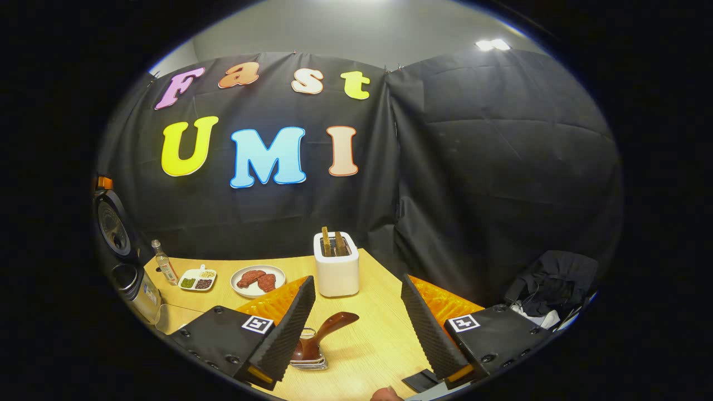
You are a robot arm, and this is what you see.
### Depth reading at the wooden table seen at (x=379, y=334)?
302 mm

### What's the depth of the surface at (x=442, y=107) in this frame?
741 mm

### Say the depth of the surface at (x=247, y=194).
730 mm

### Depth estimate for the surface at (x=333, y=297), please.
453 mm

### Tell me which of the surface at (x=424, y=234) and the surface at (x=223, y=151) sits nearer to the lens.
the surface at (x=223, y=151)

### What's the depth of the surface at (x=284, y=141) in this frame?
789 mm

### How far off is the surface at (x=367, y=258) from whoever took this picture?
698 mm

